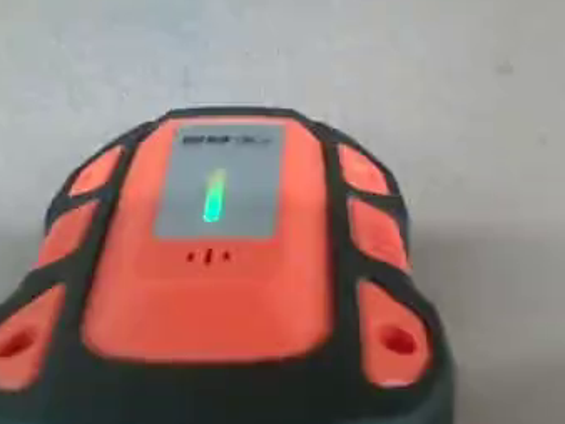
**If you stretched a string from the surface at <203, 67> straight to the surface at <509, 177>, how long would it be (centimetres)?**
Somewhere around 9.0 cm.

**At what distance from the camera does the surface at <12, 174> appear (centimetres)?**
Somewhere near 17.6 cm.

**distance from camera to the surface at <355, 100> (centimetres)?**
I'd say 18.0 cm.

